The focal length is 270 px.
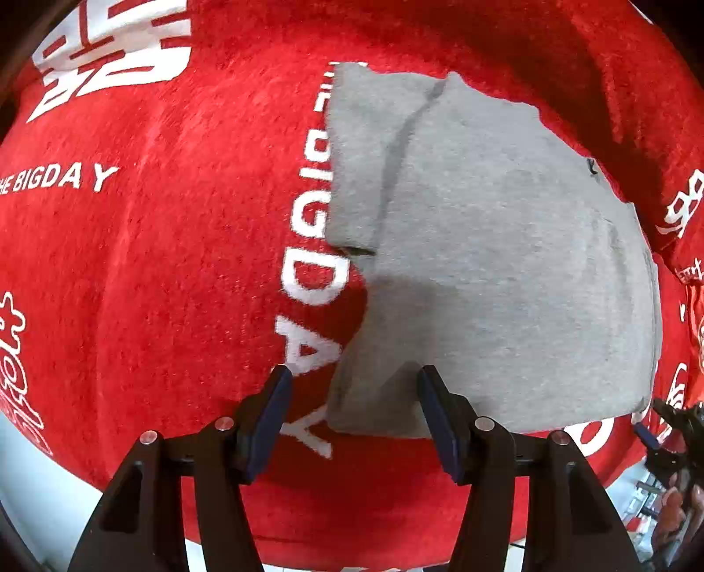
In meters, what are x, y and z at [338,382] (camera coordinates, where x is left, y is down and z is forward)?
(0.007, 0.042, 0.132)

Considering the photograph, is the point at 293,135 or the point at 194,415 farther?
the point at 293,135

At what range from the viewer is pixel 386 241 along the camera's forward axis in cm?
13.9

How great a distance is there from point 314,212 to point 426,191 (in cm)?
6.4

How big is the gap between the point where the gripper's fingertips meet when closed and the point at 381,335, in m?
0.02

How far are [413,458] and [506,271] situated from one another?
121mm

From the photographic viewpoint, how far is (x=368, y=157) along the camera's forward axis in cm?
14.6

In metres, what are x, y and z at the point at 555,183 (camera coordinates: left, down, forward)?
(-0.157, -0.089, 0.153)

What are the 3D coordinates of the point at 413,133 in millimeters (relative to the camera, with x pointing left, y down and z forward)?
(-38, -104, 146)

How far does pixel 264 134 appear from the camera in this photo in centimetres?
15.4

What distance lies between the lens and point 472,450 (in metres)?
0.07

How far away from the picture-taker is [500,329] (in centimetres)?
13.5

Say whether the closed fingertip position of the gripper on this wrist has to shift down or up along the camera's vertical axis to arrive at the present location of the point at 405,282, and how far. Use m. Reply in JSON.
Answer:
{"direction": "up", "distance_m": 0.043}

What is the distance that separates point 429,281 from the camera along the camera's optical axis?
0.449ft

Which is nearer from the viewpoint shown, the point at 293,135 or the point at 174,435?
the point at 174,435

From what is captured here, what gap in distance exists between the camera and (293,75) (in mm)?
168

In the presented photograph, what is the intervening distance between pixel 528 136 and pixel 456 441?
0.781 ft

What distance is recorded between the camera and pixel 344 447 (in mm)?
132

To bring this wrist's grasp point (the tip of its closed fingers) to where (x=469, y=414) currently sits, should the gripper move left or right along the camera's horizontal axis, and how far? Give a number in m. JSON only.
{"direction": "right", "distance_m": 0.040}

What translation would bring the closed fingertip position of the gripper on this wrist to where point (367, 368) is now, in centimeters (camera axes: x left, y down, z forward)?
(-0.7, 0.0, 0.2)

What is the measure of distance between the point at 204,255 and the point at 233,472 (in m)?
0.12

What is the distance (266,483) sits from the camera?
0.410ft

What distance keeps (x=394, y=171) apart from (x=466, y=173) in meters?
0.05

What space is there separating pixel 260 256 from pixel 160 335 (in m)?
0.08
